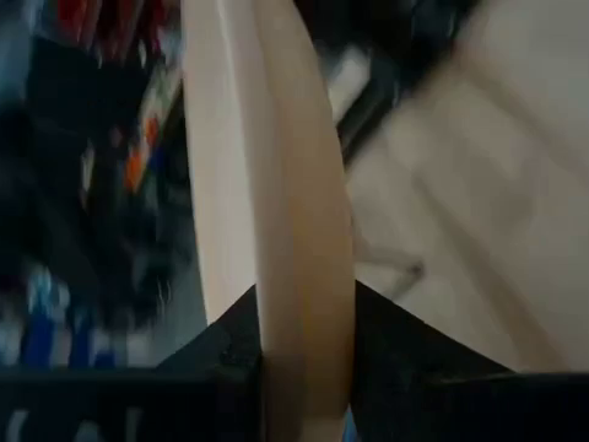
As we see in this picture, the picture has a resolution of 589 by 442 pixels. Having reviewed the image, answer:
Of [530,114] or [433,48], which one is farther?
[433,48]

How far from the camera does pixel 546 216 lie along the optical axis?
391 millimetres

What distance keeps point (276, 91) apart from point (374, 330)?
1.94 inches

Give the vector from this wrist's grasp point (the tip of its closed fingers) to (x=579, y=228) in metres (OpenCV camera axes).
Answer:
(0.251, -0.013, 0.256)

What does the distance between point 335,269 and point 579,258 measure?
379 mm

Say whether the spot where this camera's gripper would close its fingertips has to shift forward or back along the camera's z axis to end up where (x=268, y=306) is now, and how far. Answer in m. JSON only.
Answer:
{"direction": "back", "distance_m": 0.040}

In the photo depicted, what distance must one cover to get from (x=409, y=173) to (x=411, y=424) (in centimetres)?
51.6

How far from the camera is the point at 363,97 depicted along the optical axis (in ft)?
2.113

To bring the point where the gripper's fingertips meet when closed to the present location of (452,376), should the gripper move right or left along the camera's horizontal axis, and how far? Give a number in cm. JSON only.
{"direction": "right", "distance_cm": 1.7}

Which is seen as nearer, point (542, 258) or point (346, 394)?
point (346, 394)

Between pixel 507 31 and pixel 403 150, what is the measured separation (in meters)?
0.181

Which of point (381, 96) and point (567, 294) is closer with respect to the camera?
point (567, 294)

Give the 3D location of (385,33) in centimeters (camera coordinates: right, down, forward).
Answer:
(12.3, -25.3, 54.3)

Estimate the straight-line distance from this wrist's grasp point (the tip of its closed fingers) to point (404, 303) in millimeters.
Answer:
429

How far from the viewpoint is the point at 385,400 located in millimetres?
71

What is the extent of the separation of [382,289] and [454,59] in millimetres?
316

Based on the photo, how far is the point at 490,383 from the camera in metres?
0.043

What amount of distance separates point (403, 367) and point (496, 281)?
0.405 meters

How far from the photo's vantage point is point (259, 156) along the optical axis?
0.238 ft

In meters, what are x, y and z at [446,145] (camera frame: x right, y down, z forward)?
(0.189, -0.094, 0.506)

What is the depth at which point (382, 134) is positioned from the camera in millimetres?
608

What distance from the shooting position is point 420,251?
0.506 meters

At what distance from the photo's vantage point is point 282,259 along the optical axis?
0.231 feet

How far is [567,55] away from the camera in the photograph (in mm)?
406

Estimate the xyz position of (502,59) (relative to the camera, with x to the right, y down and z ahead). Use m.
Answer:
(0.239, -0.186, 0.466)

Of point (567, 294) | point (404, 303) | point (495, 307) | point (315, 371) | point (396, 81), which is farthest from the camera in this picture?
point (396, 81)

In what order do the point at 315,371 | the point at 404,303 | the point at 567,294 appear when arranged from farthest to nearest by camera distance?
the point at 404,303
the point at 567,294
the point at 315,371
